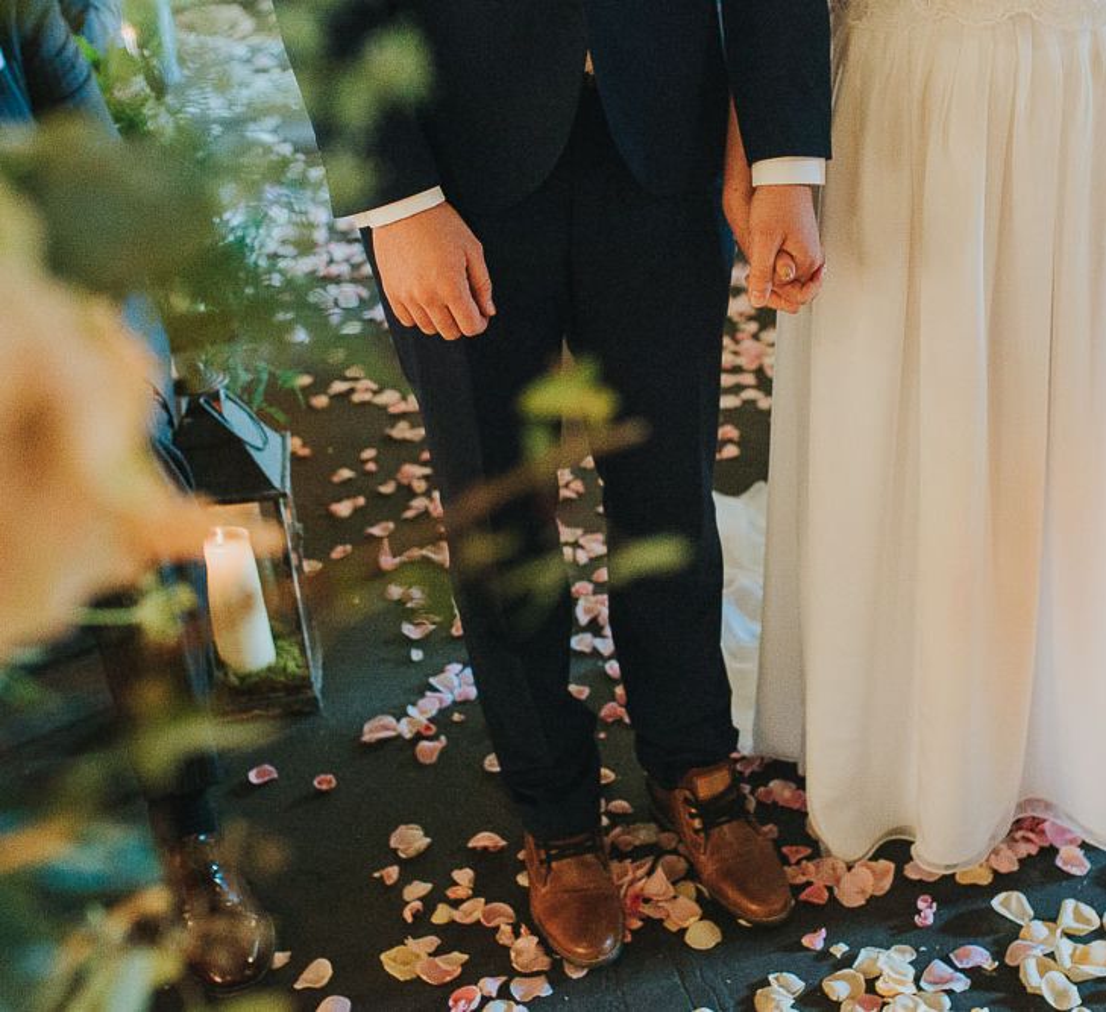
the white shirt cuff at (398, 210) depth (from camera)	195.7 cm
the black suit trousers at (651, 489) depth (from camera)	223.5 cm
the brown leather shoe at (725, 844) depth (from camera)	244.7 cm
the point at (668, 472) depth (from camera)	222.3 cm
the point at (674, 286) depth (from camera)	210.9 cm
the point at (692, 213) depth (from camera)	209.5 cm
